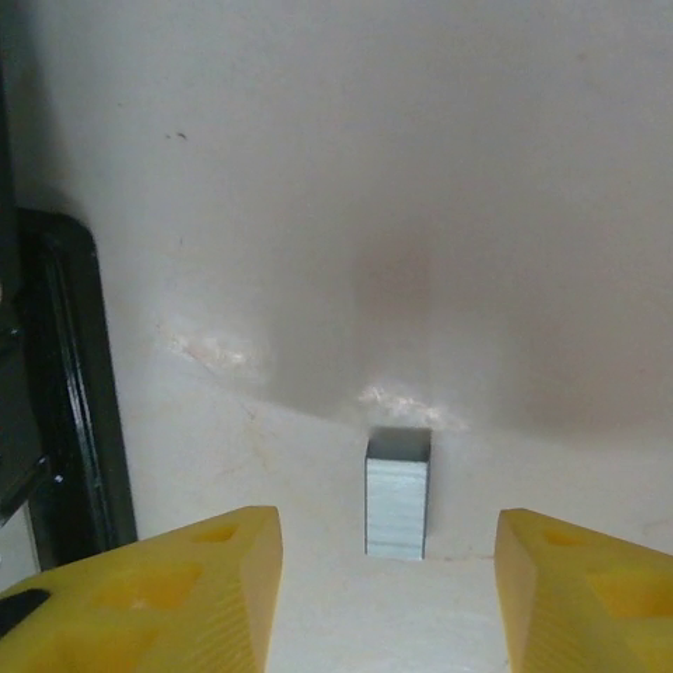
What's the planar correction from the current tool axis to the stapler at pixel <20, 352>?
Options: left by 6.2 cm / up by 2.8 cm | left by 6.2 cm / down by 2.8 cm | right by 6.2 cm / down by 2.8 cm | right by 6.2 cm / up by 2.8 cm
Answer: left by 6.2 cm / up by 2.8 cm
How far is it, along the gripper's heading, from the fingertips to the stapler at pixel <20, 352>? Measure in centimeters.
Answer: 1.2 cm
